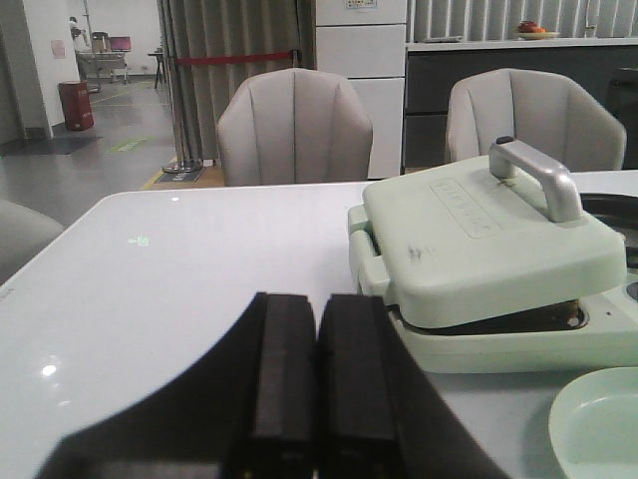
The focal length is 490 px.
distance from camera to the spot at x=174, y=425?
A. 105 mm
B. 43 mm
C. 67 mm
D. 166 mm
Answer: C.
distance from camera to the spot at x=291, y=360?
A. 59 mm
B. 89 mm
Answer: B.
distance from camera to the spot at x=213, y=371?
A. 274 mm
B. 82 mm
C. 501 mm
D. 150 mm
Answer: B.
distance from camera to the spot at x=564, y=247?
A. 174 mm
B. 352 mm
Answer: B.
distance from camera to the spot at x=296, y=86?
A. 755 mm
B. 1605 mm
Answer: B.
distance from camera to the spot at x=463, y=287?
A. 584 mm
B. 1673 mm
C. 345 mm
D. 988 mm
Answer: C.
